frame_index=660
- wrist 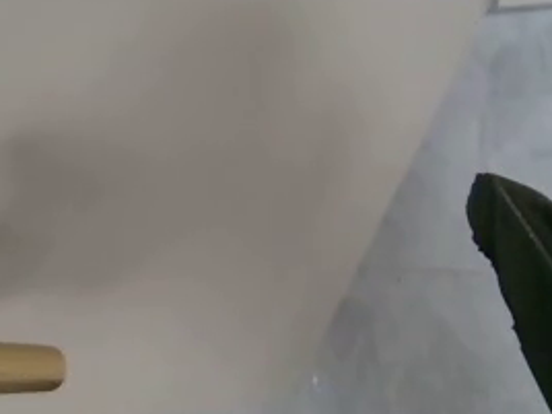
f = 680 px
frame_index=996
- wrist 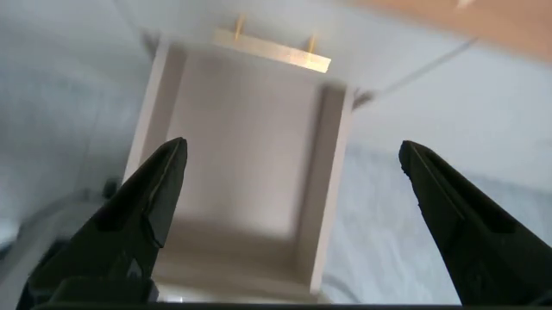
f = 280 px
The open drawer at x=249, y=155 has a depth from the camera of 59.7 cm.
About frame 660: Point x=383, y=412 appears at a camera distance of 68.8 cm.
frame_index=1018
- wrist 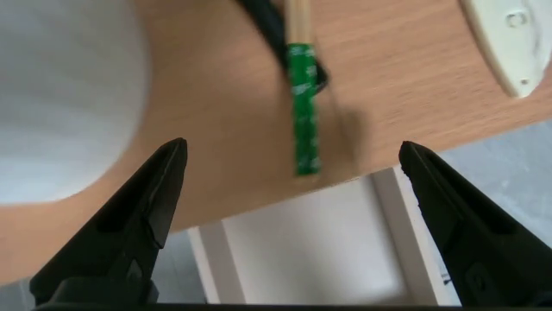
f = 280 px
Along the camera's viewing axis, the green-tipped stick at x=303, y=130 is 16.4 cm out.
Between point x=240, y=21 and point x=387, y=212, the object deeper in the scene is point x=387, y=212.
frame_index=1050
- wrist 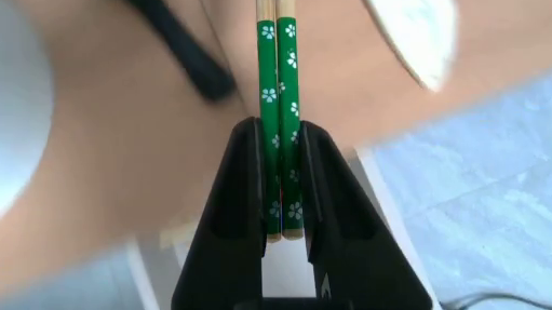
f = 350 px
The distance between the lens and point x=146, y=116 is 20.2 cm.
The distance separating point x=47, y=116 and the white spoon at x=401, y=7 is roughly 21.4 cm.
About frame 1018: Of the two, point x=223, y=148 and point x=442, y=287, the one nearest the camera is point x=223, y=148.
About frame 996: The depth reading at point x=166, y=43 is 43.8 cm.
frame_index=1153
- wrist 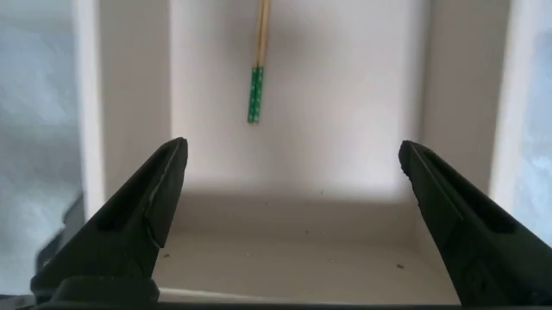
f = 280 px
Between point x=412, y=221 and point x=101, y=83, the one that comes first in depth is point x=101, y=83.
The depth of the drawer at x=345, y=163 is 36.0 cm.
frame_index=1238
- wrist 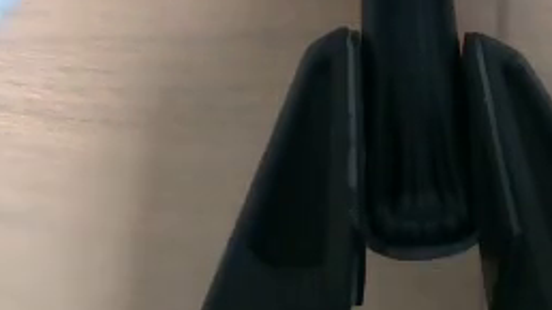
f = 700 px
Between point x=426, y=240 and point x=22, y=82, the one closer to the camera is point x=426, y=240.
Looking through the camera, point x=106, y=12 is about 14.9 cm away.
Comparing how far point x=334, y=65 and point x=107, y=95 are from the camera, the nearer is point x=334, y=65.
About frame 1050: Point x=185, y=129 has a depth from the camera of 20.1 cm.
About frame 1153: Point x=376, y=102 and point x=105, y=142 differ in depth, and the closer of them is point x=105, y=142.
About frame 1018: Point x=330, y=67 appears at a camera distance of 16.9 cm.
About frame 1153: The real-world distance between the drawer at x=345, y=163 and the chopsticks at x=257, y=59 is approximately 17.1 cm.
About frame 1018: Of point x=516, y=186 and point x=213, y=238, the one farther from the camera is point x=516, y=186.
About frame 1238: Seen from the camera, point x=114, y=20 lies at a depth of 14.8 cm.
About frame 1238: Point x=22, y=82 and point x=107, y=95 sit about 1.8 cm from each other.
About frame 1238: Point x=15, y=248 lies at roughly 14.0 cm from the camera.
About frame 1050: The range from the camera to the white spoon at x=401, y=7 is 19.8 cm.
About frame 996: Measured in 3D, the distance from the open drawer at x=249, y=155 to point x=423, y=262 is 86.0 cm.
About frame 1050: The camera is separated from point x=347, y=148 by 21.1 cm.
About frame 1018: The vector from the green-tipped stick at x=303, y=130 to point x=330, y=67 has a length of 4.1 cm.
